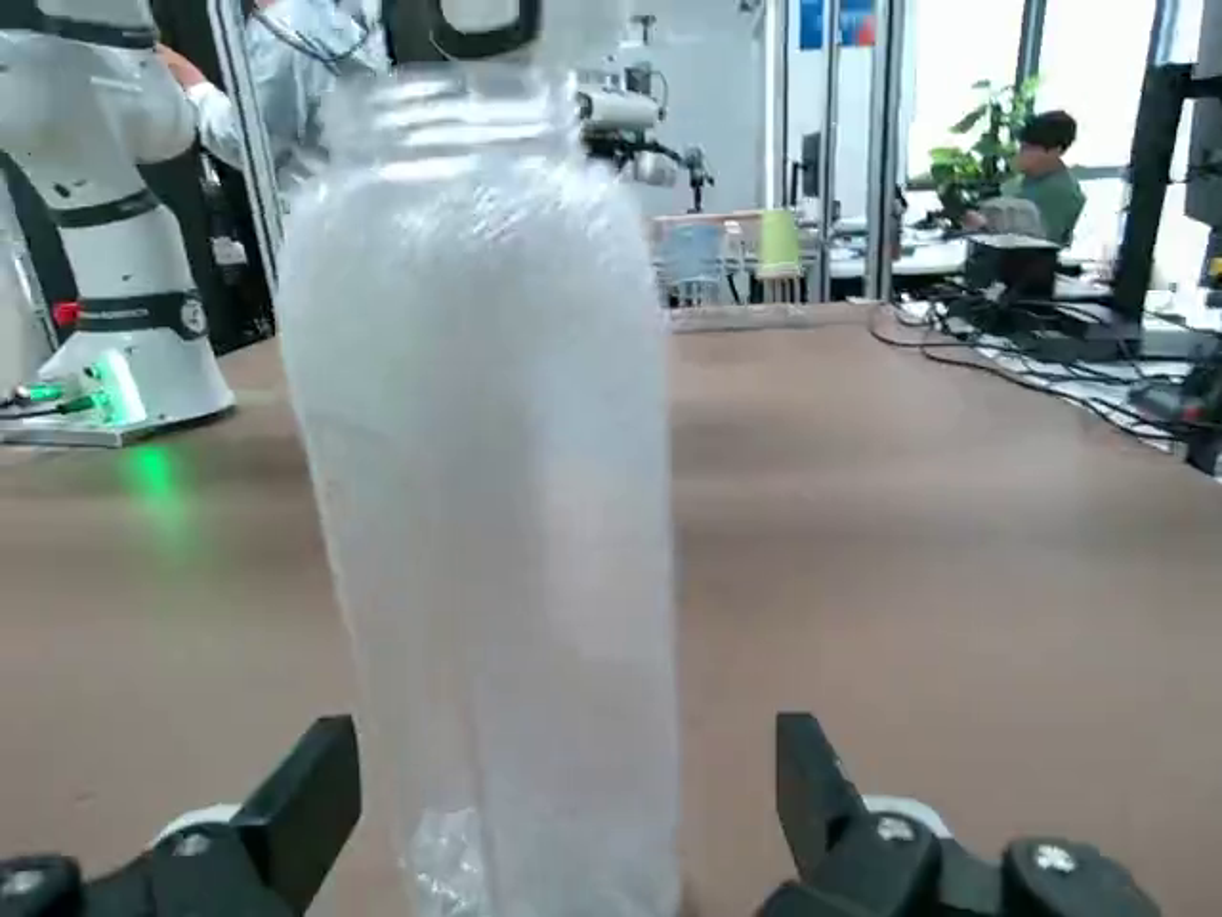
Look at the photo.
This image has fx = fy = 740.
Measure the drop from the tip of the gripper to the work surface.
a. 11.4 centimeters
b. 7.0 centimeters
a
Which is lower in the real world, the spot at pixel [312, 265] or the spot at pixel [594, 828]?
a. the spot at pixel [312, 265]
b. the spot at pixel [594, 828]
b
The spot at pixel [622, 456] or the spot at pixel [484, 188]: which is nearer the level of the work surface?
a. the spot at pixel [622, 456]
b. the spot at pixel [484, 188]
a
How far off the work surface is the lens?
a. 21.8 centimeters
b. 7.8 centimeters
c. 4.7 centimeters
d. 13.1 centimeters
a
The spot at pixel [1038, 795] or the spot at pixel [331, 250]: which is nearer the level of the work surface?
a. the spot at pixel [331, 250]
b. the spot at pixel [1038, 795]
b
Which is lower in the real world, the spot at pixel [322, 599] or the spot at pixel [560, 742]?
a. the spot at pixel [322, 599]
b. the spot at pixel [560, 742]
a
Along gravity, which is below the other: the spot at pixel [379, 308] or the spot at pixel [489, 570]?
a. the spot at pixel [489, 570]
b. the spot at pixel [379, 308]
a
